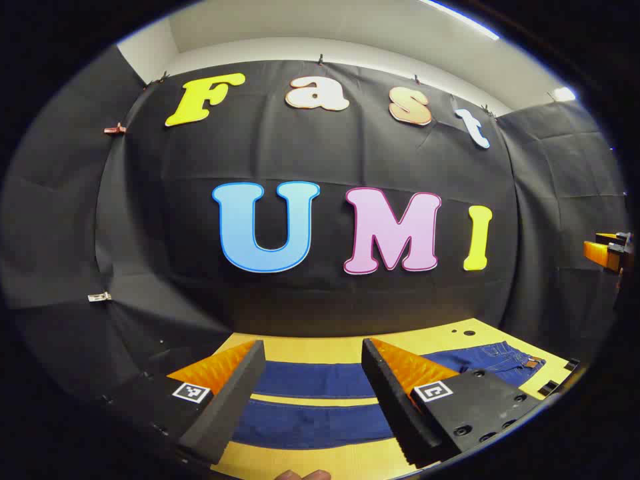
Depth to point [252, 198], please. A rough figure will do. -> about 65 centimeters
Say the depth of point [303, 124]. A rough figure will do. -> about 65 centimeters
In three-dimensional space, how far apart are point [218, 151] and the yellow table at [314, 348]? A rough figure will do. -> about 88 centimeters
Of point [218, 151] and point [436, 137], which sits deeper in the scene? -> point [436, 137]
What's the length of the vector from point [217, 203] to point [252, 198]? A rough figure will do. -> about 12 centimeters
